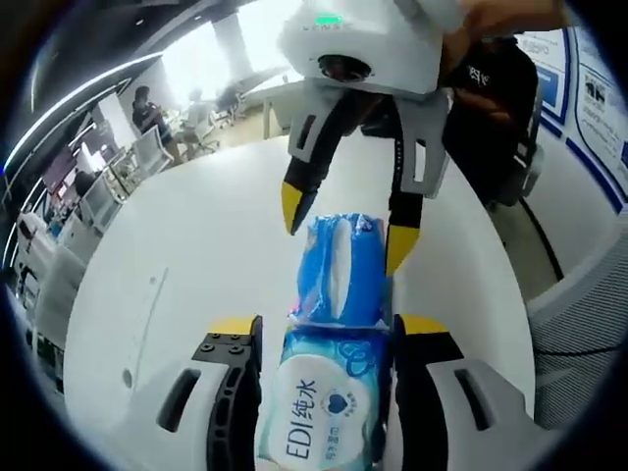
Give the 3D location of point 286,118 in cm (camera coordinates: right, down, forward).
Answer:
(-39.3, -116.6, 196.8)

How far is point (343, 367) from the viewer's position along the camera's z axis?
12.5cm

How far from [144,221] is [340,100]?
2.045 feet

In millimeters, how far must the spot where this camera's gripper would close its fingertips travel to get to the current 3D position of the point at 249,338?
55

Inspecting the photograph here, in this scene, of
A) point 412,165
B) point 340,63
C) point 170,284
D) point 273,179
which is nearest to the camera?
point 340,63

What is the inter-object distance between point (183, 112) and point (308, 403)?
3.625m

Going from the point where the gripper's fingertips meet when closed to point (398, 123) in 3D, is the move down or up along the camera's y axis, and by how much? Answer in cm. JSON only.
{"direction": "up", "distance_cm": 11.2}

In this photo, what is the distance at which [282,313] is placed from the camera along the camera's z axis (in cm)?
22.7

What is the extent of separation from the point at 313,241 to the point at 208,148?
11.035 ft

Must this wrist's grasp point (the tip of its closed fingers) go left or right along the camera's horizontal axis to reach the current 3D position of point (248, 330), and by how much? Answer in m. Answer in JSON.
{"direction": "left", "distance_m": 0.033}

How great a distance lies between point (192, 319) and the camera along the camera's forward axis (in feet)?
0.763

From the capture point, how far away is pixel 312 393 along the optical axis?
11.2 centimetres

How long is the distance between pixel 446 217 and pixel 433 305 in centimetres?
14.3

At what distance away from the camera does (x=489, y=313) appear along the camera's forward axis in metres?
0.171

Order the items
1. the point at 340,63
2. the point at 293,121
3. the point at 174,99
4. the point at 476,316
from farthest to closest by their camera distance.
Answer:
the point at 174,99
the point at 476,316
the point at 293,121
the point at 340,63

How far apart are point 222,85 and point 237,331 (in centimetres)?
487.8

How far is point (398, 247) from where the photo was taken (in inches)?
5.24

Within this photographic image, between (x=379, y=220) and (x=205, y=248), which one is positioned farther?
(x=205, y=248)

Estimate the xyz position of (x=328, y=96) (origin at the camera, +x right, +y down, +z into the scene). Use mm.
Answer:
(3, -86, 117)

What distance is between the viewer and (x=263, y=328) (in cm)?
21.7

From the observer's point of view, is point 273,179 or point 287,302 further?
point 273,179

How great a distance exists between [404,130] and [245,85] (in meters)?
4.640

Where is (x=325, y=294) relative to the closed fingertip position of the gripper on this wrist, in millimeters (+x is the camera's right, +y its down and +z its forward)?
(4, 7, 48)

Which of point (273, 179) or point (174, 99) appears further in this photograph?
point (174, 99)

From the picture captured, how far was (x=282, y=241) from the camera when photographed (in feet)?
0.984

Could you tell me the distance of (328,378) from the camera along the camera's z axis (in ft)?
0.389

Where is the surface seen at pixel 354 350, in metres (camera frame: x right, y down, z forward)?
(0.024, 0.094, 0.139)
